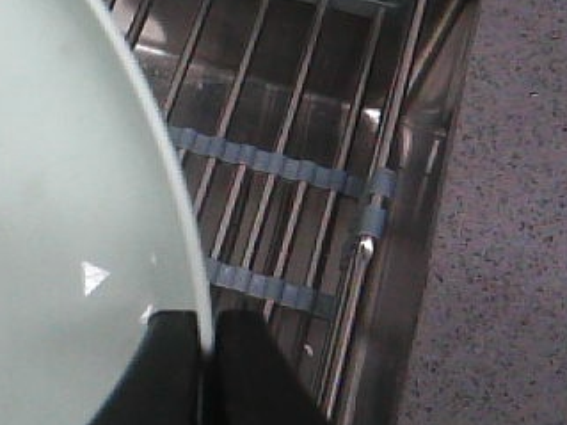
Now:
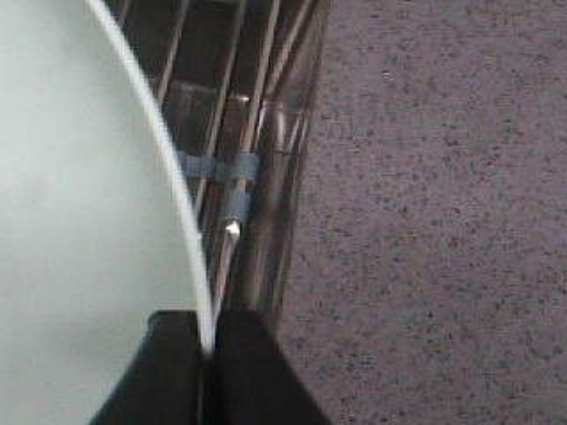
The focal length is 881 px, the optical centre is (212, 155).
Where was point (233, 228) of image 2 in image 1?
[367, 244]
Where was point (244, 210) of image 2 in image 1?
[379, 227]
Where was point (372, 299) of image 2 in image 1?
[511, 329]
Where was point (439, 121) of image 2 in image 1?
out of view
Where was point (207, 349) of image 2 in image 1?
on the gripper
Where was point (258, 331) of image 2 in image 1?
on the gripper
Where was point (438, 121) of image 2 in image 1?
out of view
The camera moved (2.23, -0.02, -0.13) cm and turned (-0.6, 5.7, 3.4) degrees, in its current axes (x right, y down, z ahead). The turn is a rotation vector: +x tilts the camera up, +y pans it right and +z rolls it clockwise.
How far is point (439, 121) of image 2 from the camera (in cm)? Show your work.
Match in image 1: out of view, so can't triangulate
Depth by eye ≈ 43.5 cm
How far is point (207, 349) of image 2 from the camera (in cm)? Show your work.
Match in image 1: it moves with the camera, so can't triangulate
Depth by eye ≈ 10.5 cm
